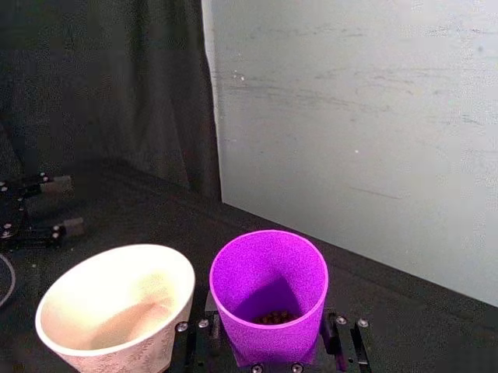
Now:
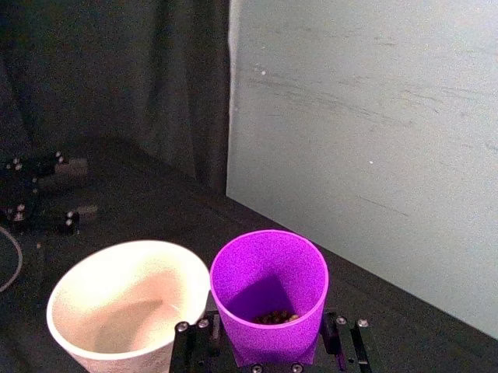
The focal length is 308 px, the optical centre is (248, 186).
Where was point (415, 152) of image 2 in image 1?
[397, 135]
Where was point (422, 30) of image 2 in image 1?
[386, 17]
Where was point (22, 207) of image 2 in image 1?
[9, 225]
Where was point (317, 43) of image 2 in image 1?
[289, 43]
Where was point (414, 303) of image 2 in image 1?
[405, 279]
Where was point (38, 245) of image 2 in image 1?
[33, 266]
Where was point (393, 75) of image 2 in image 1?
[365, 64]
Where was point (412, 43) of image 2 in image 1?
[378, 30]
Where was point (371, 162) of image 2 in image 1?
[357, 151]
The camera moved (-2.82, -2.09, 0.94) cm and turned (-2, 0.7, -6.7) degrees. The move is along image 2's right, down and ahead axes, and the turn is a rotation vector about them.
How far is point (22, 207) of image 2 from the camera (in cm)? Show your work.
In image 1: (9, 225)
Lens distortion: small
With the camera's turn undone = (9, 225) rotated by (2, -0.7, 6.7) degrees = (1, 186)
Shift in x = 1 - 22 = -21 px
Pixels from centre = 1 - 248 = -247 px
Depth = (focal length * move right - pixels from centre * move ahead) / shift = (308 * (-2.82) - (-247) * 0.94) / (-21) = (-868.56 - (-232.18)) / (-21) = -636.38 / (-21) = 30.3 cm
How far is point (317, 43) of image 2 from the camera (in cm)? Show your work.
In image 1: (289, 43)
Lens distortion: small
With the camera's turn undone = (289, 43) rotated by (2, -0.7, 6.7) degrees = (303, 36)
Shift in x = 303 - 317 = -14 px
Pixels from centre = 303 - 248 = 55 px
Depth = (focal length * move right - pixels from centre * move ahead) / shift = (308 * (-2.82) - 55 * 0.94) / (-14) = (-868.56 - 51.7) / (-14) = -920.26 / (-14) = 65.7 cm
